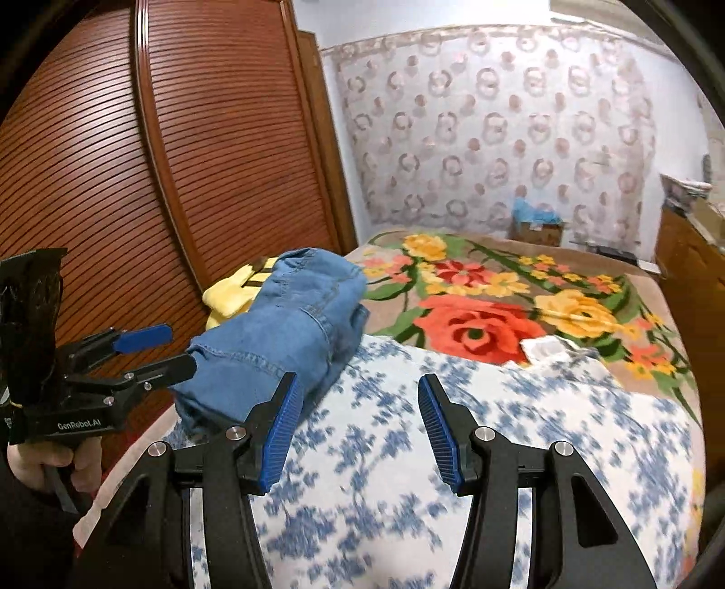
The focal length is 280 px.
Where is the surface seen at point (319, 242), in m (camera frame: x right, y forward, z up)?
(-0.184, 1.280, 0.321)

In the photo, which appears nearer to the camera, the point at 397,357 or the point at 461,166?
the point at 397,357

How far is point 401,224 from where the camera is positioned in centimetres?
220.3

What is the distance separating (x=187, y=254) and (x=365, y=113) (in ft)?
5.846

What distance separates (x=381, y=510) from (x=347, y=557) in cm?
6.6

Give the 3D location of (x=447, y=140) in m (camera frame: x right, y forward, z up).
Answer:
(0.584, 1.663, 1.171)

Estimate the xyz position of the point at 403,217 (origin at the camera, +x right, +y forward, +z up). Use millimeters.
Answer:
(335, 2159, 744)

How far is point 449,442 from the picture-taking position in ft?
0.262

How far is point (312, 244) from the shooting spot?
1239 mm

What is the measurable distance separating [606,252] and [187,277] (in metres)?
2.299

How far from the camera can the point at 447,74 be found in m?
1.371

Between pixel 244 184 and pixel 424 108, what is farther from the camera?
pixel 424 108

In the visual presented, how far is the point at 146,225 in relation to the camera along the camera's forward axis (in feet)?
2.090

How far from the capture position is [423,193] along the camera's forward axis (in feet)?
6.464

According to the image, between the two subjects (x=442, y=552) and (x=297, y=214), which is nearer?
(x=442, y=552)

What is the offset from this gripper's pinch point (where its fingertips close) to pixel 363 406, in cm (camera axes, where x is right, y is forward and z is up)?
(0.2, 25.8, -9.1)

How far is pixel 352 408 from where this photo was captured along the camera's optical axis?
0.387m

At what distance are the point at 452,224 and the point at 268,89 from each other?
5.091ft

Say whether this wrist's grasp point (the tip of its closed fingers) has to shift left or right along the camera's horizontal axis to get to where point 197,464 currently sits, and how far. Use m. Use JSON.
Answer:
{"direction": "left", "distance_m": 0.048}

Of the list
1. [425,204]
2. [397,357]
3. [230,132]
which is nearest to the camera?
[397,357]

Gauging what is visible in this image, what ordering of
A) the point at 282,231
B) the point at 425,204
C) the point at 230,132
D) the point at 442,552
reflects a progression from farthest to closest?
1. the point at 425,204
2. the point at 282,231
3. the point at 230,132
4. the point at 442,552

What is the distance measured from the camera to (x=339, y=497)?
28.2cm

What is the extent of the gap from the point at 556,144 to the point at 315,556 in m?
2.122

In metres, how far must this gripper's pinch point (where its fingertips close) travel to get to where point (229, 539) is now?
0.091

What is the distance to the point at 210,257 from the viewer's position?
0.827 metres

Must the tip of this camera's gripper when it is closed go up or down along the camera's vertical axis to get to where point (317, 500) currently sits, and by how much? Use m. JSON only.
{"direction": "down", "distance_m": 0.176}

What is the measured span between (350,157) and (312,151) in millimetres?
1152
